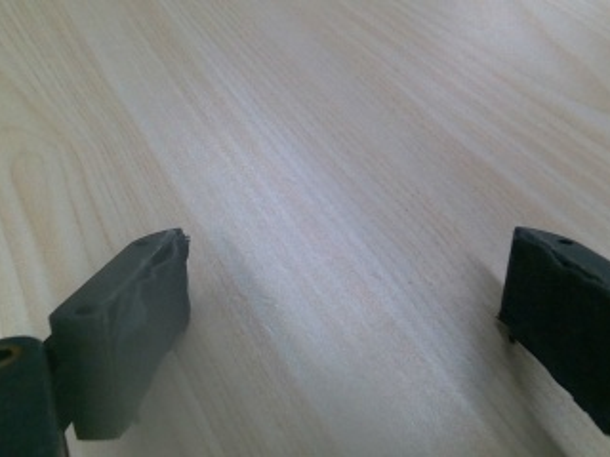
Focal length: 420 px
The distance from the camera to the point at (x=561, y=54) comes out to 14.7 cm.
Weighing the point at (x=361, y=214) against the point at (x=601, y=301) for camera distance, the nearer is the point at (x=601, y=301).
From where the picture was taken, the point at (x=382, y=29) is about 15.6 cm away.
